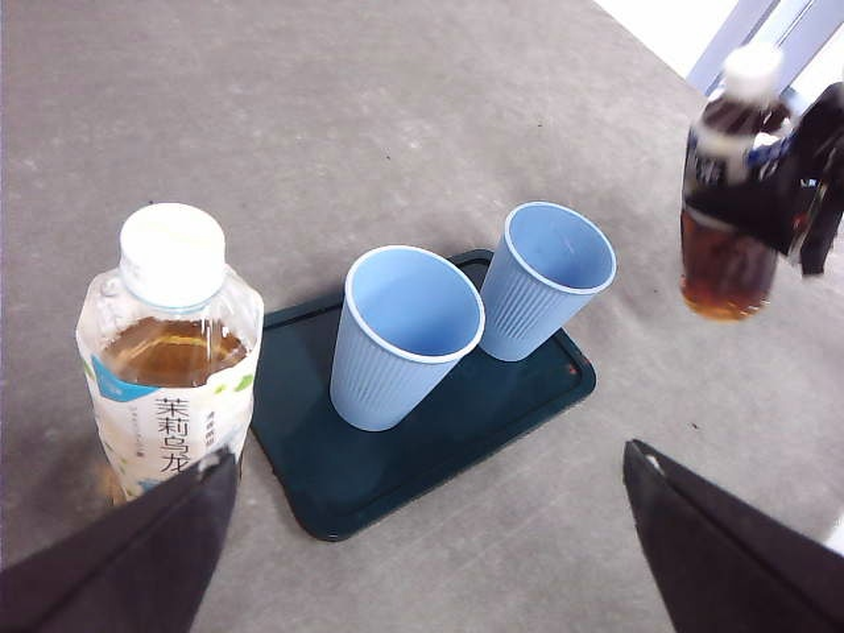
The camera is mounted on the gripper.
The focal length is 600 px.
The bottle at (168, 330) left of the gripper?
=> Yes
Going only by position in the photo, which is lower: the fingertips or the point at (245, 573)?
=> The point at (245, 573)
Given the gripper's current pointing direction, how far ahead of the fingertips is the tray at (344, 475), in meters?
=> 0.215 m
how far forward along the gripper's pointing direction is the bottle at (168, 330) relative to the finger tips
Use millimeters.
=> 81 mm
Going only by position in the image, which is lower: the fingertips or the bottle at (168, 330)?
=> The fingertips
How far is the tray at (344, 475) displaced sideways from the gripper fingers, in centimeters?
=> Left 5.6 cm
